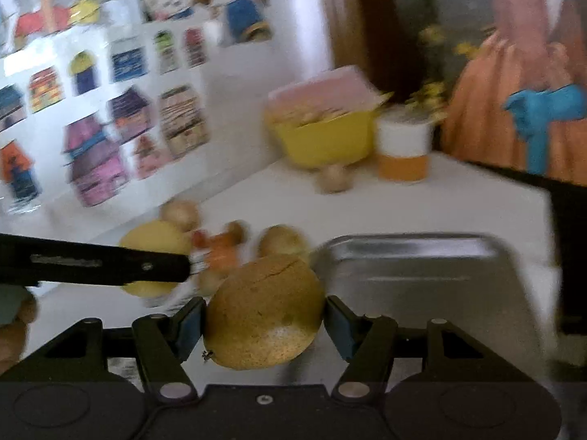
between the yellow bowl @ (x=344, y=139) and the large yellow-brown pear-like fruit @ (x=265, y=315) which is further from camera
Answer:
The yellow bowl
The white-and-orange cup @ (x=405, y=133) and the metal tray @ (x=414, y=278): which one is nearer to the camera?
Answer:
The metal tray
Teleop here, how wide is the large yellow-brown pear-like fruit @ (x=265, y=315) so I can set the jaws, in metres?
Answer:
Around 0.054 metres
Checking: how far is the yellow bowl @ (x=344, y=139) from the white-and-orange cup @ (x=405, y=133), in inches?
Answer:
Around 3.6 inches
